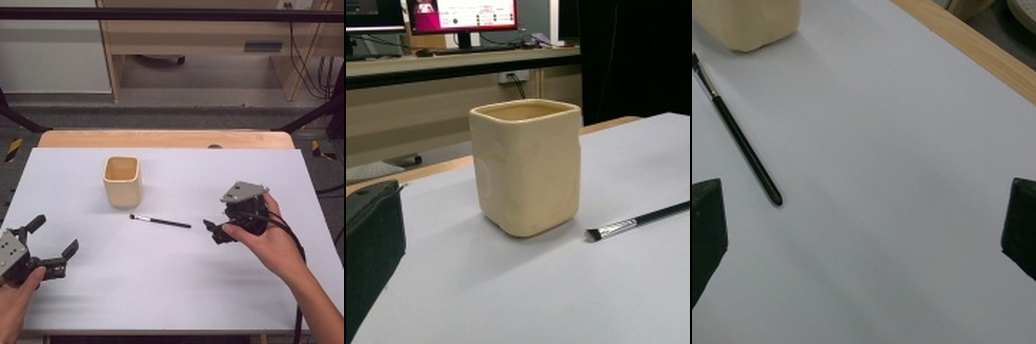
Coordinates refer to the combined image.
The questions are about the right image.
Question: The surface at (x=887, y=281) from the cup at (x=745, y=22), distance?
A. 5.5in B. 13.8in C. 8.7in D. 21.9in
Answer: C. 8.7in

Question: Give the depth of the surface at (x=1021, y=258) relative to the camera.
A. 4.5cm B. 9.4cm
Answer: B. 9.4cm

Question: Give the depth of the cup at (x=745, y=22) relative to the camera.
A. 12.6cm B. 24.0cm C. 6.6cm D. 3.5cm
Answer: B. 24.0cm

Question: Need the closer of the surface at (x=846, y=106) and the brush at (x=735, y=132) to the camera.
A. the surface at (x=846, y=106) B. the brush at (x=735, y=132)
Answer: B. the brush at (x=735, y=132)

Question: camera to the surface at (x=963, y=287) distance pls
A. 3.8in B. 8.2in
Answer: B. 8.2in

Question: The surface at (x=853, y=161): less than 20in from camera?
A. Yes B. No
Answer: A. Yes

